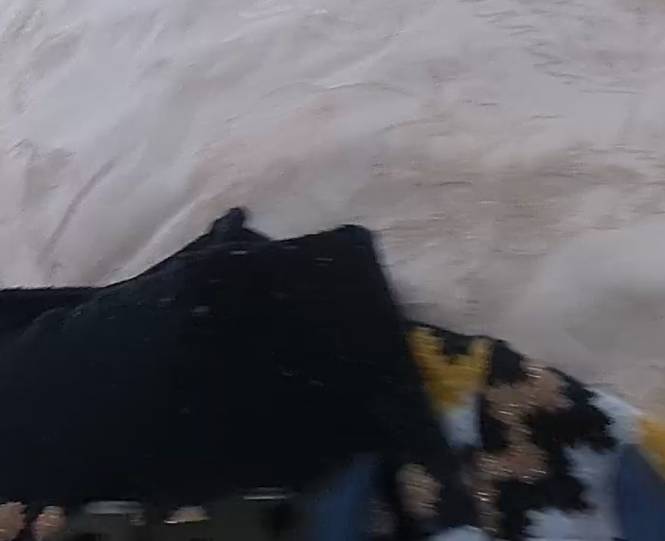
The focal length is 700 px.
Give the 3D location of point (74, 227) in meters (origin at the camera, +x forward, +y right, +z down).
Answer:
(0.259, -0.100, -0.016)

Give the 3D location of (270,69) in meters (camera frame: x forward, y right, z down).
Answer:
(0.261, -0.025, -0.075)

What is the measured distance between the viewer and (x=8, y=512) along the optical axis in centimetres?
17.8

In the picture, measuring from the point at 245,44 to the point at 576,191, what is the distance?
0.506 feet

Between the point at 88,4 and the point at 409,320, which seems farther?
the point at 88,4

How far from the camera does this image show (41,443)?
190 mm

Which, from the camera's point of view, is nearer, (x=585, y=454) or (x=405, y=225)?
(x=585, y=454)

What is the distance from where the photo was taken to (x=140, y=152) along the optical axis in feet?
0.868

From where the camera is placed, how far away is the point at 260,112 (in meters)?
0.249

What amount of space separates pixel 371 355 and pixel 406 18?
0.143 meters

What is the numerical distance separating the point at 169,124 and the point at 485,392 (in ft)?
0.554

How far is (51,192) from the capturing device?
0.907 feet

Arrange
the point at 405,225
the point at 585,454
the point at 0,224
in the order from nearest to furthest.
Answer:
the point at 585,454
the point at 405,225
the point at 0,224

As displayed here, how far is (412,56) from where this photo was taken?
23.7 centimetres

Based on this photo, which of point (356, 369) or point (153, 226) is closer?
point (356, 369)

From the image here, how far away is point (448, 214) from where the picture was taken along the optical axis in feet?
0.638

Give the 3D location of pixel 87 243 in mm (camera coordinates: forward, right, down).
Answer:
(251, -91, -10)

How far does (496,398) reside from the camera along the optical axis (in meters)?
0.156

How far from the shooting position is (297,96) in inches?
9.71

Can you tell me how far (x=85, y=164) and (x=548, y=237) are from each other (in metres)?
0.189

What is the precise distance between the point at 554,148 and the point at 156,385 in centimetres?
12.7

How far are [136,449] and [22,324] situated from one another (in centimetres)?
9.5

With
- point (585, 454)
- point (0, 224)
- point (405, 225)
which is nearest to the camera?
point (585, 454)
